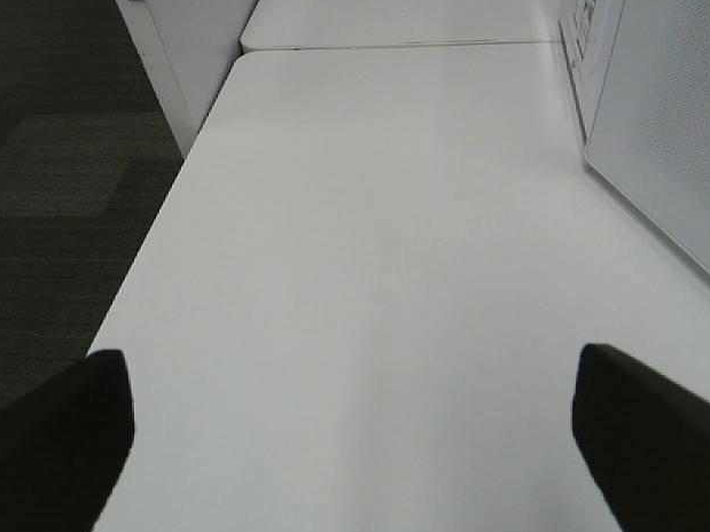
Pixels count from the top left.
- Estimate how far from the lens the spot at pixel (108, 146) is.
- approximately 1.919 m
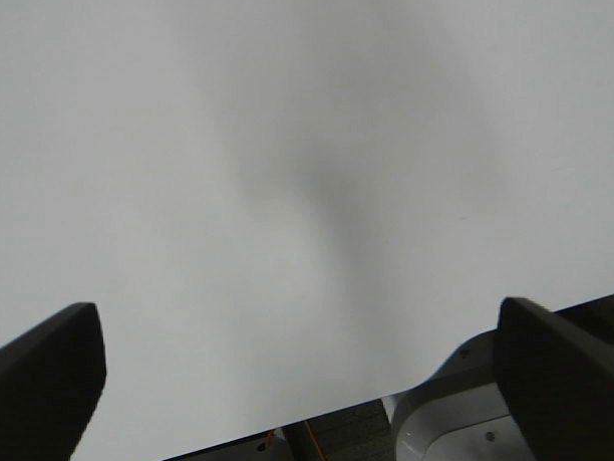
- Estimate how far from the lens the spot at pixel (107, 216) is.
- approximately 0.309 m
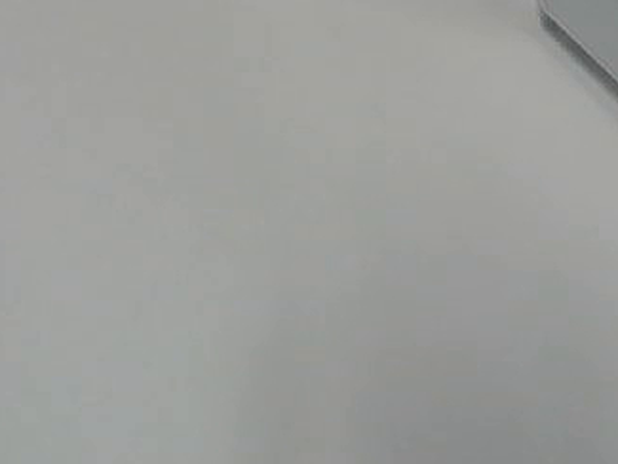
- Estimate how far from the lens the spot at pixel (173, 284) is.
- approximately 0.417 m
